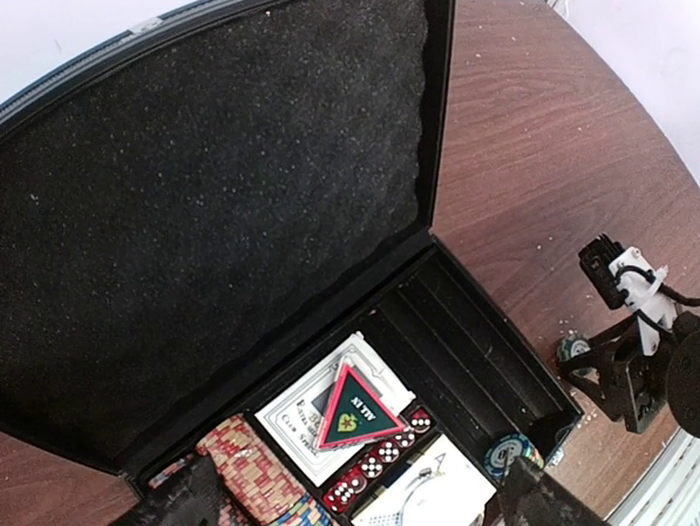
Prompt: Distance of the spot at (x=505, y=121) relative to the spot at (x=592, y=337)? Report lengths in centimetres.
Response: 26.8cm

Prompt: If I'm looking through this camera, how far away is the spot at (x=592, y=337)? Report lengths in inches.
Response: 12.9in

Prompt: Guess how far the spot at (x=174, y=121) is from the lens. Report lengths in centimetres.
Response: 12.9cm

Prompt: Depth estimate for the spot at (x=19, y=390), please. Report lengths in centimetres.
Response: 13.2cm

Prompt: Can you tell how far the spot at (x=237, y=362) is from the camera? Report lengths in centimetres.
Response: 24.3cm

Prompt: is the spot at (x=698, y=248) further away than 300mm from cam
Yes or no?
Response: yes

